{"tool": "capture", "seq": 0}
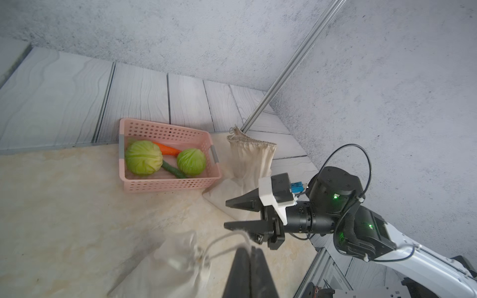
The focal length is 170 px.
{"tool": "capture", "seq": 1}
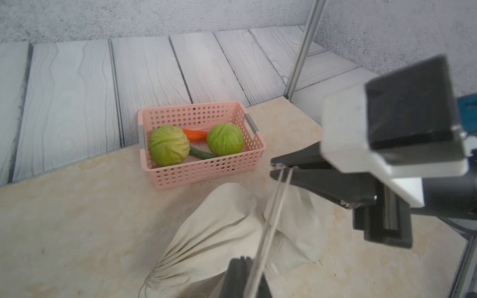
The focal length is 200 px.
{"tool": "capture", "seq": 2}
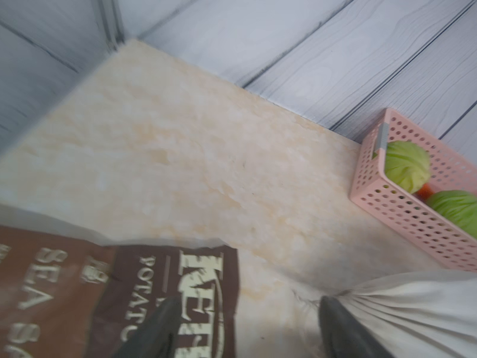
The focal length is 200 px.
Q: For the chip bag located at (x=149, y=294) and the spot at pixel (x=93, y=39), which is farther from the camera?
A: the spot at pixel (x=93, y=39)
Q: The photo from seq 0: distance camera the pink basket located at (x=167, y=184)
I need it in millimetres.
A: 491 millimeters
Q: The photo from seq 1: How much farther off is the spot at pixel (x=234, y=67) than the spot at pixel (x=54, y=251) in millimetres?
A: 306 millimeters
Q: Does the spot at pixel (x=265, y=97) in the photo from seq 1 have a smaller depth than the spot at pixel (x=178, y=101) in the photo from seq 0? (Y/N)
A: N
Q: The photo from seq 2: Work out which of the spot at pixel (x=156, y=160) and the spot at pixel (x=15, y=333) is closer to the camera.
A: the spot at pixel (x=15, y=333)
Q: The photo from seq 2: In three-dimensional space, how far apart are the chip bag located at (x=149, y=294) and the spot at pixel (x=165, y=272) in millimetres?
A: 22 millimeters
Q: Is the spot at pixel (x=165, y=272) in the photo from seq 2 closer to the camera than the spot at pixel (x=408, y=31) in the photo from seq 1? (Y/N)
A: Y
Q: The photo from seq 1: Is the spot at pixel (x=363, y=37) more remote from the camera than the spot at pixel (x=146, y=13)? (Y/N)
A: Y
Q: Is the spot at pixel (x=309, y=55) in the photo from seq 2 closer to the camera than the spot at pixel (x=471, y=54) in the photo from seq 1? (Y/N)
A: Y
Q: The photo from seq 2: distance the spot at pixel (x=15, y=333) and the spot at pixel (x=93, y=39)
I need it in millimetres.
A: 405 millimeters
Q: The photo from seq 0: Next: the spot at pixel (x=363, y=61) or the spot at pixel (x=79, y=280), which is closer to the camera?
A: the spot at pixel (x=79, y=280)
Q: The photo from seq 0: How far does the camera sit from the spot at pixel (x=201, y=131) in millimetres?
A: 648 millimeters
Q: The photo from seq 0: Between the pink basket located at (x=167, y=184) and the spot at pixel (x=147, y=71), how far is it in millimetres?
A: 299 millimeters
